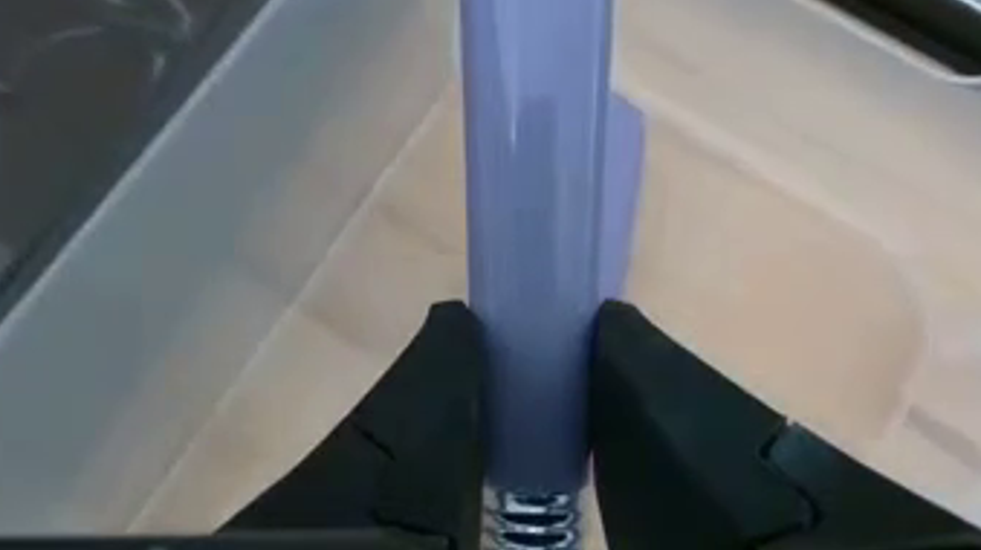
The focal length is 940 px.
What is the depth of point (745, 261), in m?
0.202
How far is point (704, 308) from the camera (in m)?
0.198
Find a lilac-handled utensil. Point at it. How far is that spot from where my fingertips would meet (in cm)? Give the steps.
Where the fingertips would meet: pixel (551, 339), depth ≈ 10.9 cm
Lilac-handled utensil: pixel (531, 88), depth ≈ 9.4 cm
Ahead = object depth - fingertip depth = 9.4 - 10.9 = -1.5 cm
Right of the fingertips ≈ -0.4 cm
Down from the fingertips ≈ -2.8 cm
Total distance = √(ahead² + right² + down²) = √((-1.5)² + (-0.4)² + (-2.8)²) = 3.2 cm
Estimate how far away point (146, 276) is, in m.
0.194
